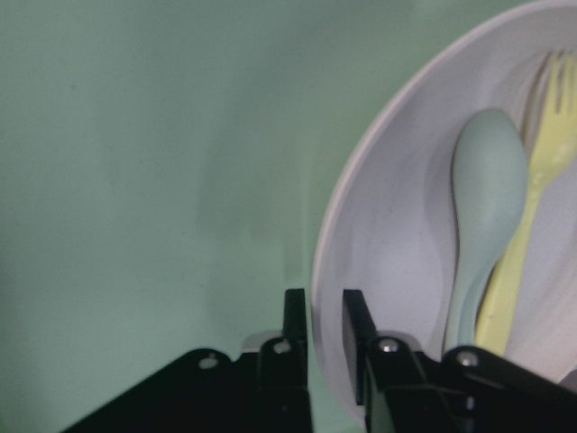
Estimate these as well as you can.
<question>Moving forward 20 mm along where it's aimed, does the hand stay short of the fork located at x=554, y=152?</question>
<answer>Yes</answer>
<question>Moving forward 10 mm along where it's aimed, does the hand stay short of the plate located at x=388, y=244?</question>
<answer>Yes</answer>
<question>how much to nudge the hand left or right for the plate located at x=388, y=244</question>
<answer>Right by 2.7 cm</answer>
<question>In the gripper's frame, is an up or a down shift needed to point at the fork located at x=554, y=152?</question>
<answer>Up</answer>
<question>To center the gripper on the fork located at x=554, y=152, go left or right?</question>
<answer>Right</answer>
